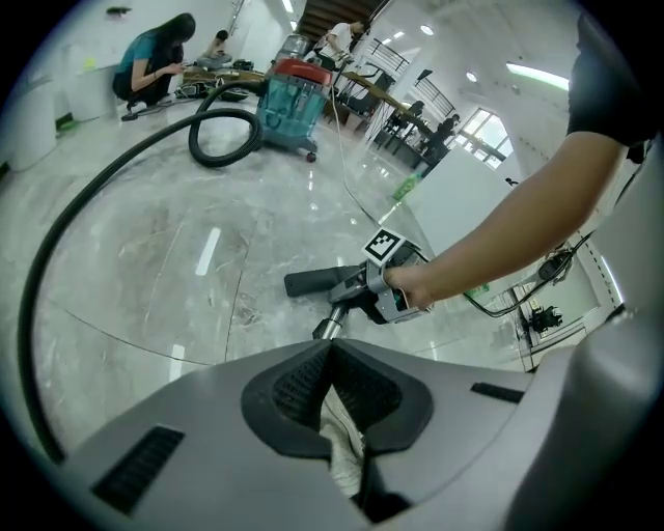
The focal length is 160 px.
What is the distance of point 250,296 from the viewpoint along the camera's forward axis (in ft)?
0.97

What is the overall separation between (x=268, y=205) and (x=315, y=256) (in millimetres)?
216

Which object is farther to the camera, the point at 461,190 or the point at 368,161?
the point at 368,161

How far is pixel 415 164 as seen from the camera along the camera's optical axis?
9.461ft

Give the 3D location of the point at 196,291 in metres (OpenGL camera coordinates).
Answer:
(-0.261, -0.054, -0.248)

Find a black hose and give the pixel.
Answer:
(53, 239)

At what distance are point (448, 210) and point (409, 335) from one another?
841 millimetres

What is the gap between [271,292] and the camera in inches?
12.66

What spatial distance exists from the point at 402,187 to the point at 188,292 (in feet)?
4.07

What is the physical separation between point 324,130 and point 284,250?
160.9 cm

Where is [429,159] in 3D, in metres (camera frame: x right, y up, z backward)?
(2.094, 2.262, -2.698)

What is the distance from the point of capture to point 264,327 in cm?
28.0

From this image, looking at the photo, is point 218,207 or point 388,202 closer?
point 218,207

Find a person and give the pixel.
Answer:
[156, 58]

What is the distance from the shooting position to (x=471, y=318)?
75.0 cm

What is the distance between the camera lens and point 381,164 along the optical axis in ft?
4.93

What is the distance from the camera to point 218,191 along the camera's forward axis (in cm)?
38.2

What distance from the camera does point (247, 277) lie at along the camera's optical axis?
0.31 m

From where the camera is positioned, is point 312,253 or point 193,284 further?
point 312,253
